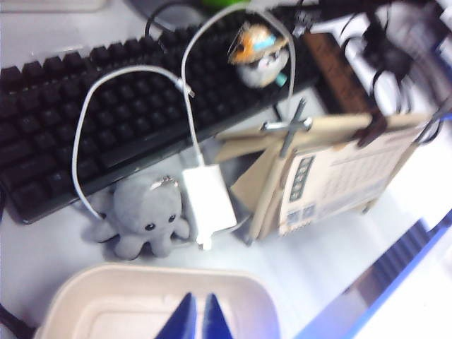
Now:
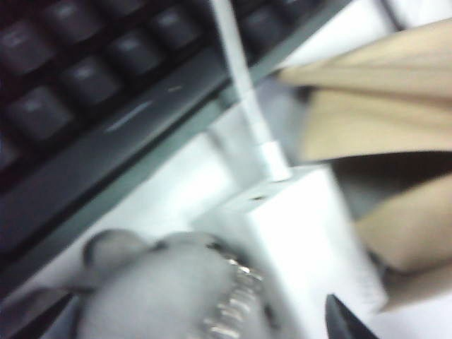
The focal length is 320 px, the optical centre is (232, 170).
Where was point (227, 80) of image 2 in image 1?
[189, 132]
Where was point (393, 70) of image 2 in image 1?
[243, 130]
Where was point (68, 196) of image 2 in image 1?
[128, 155]
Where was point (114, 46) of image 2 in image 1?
[151, 115]
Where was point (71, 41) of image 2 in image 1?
[138, 112]
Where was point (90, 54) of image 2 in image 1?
[143, 116]
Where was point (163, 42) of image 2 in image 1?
[167, 116]
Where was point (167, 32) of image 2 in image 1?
[169, 113]
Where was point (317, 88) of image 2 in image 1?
[226, 140]
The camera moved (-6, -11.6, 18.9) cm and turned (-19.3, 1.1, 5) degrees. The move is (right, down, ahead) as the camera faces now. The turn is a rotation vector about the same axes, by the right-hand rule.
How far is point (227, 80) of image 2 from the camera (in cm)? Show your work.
Match in image 1: (189, 132)
Lens distortion: small
Without the rotation = (189, 132) rotated by (19.3, -1.1, -5) degrees = (169, 18)
Parallax in y = 18 − 80 = -62 px
Pixels from centre = 18 − 170 = -152 px
Depth = (focal length × move down − pixels from centre × move ahead) ÷ parallax = (320 × (-11.6) − (-152) × 18.9) ÷ (-62) = (-3712 − (-2872.8)) ÷ (-62) = -839.2 ÷ (-62) = 13.5 cm
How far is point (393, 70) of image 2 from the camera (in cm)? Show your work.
Match in image 1: (243, 130)
Lens distortion: small
Without the rotation = (243, 130) rotated by (19.3, -1.1, -5) degrees = (229, 11)
Parallax in x = 229 − 393 = -164 px
Pixels from centre = 229 − 232 = -3 px
Depth = (focal length × move right − pixels from centre × move ahead) ÷ parallax = (320 × (-6) − (-3) × 18.9) ÷ (-164) = (-1920 − (-56.7)) ÷ (-164) = -1863.3 ÷ (-164) = 11.4 cm
